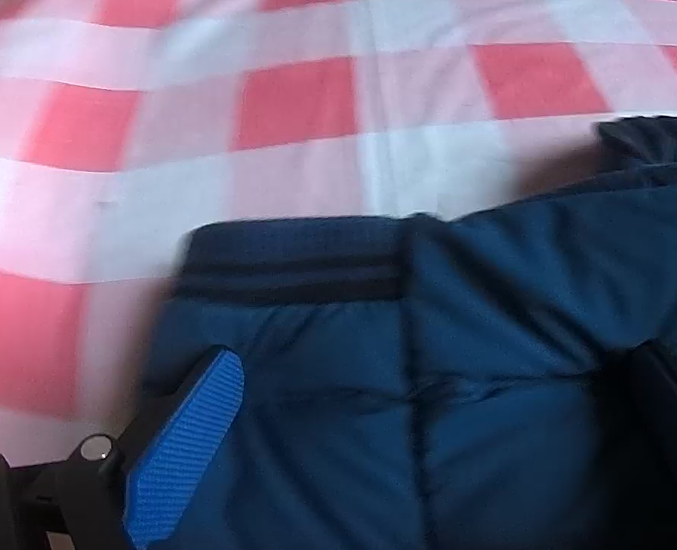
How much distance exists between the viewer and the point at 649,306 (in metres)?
0.10

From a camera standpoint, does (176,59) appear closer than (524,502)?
No

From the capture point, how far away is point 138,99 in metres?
0.22

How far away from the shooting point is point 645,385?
0.297 ft

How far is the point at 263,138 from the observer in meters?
0.20

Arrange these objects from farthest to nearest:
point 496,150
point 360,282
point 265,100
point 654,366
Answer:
point 265,100 → point 496,150 → point 360,282 → point 654,366

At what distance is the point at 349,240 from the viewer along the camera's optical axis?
12.4 cm

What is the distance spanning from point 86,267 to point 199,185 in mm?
61

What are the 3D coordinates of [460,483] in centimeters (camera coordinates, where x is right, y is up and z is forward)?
(2.5, -4.8, 9.5)

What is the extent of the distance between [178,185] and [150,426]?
5.01 inches

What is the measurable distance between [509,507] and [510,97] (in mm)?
167

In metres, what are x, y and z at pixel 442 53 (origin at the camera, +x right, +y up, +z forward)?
(0.048, 0.108, 0.205)

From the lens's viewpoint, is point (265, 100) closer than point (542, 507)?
No

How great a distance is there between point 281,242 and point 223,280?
1.9cm

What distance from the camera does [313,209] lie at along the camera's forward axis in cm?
17.4

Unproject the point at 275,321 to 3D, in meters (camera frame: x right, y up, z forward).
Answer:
(-0.016, -0.012, 0.118)

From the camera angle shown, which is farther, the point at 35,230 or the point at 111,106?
the point at 111,106

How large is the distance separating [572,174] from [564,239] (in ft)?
0.24

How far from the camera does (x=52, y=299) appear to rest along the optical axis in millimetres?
167

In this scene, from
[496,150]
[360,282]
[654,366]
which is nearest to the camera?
[654,366]

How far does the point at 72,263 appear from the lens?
0.17 m

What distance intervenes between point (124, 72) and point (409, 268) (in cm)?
21.0

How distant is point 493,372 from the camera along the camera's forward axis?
101 millimetres
